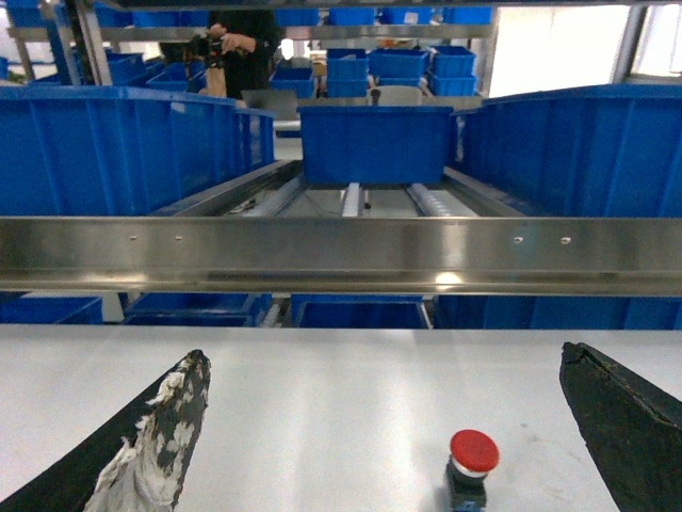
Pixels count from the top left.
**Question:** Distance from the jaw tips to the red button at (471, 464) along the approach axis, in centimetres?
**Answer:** 13.0cm ahead.

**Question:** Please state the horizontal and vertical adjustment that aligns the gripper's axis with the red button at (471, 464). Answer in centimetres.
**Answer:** It's 8.5cm right and 22.8cm down in the gripper's frame.

